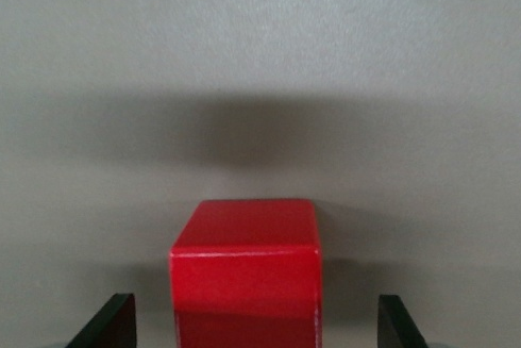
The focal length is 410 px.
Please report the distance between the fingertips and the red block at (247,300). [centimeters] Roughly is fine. The fingertips are 3 centimeters from the red block at (247,300).
